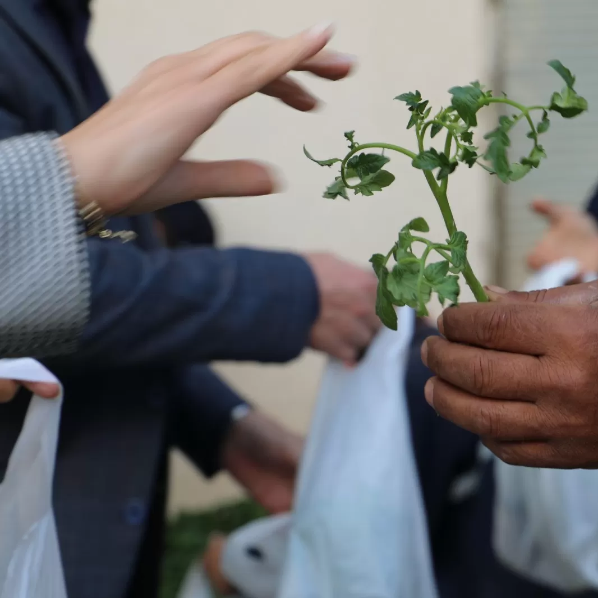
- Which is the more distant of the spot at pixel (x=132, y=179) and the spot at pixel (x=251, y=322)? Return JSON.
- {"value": "spot at pixel (x=251, y=322)"}
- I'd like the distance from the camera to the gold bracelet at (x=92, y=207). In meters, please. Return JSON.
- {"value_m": 0.630}
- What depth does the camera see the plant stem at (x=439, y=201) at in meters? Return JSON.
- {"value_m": 0.642}
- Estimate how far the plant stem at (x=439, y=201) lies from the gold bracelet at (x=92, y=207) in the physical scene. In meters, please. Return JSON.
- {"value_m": 0.163}
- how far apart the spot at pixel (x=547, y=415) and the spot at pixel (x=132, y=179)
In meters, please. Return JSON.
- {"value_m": 0.223}
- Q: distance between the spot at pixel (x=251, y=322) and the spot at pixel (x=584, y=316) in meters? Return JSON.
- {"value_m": 0.297}
